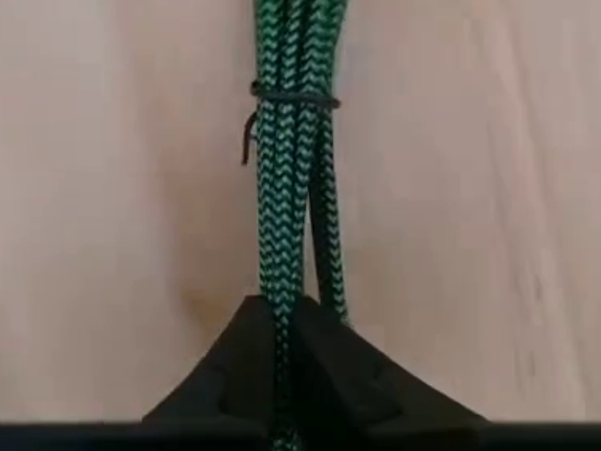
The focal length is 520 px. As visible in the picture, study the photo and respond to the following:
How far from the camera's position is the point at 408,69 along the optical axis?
133 mm

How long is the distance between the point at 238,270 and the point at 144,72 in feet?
0.17

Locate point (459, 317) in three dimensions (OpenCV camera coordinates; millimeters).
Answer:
(40, 24, 138)

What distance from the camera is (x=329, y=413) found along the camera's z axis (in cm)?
7.3

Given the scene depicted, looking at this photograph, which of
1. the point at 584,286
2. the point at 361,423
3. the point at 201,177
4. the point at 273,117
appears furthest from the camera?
the point at 584,286

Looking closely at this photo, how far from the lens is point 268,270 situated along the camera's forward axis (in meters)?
0.10

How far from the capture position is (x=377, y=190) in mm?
132

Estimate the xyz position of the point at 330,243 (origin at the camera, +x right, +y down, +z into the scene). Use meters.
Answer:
(0.006, 0.004, 0.111)

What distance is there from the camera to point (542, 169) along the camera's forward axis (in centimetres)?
14.1

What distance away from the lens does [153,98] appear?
121 millimetres

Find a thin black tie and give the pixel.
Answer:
(294, 96)

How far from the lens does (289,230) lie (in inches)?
3.99

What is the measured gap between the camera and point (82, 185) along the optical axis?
118mm

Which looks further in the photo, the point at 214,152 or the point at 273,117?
the point at 214,152

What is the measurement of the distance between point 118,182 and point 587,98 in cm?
12.1

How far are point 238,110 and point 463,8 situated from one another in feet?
0.20

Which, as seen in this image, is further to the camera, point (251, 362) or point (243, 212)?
point (243, 212)

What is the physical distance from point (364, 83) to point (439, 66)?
0.065 feet
